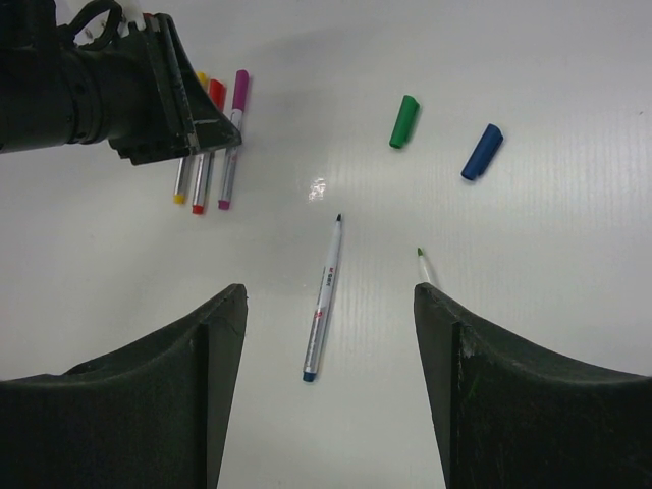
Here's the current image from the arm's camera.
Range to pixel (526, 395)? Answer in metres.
0.063 m.
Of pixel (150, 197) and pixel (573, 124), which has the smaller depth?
Pixel (573, 124).
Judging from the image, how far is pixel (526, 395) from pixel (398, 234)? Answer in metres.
0.249 m.
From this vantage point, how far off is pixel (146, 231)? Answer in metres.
0.416 m.
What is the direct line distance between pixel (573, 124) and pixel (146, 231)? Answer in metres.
0.394 m.
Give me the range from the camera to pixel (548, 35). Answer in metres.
0.293 m.
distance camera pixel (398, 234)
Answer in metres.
0.309 m.
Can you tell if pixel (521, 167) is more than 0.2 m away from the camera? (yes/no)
Yes.
